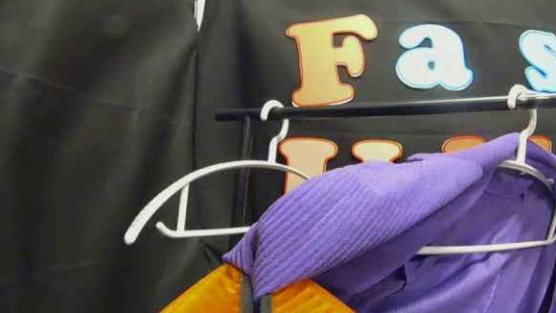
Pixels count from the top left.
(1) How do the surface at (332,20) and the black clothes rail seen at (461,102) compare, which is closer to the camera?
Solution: black clothes rail seen at (461,102)
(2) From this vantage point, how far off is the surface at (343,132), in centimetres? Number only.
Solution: 79
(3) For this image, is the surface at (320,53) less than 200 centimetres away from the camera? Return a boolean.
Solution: True
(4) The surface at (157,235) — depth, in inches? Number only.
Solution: 28
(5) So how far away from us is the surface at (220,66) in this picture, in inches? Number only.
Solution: 36
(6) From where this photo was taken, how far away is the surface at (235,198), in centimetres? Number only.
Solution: 40
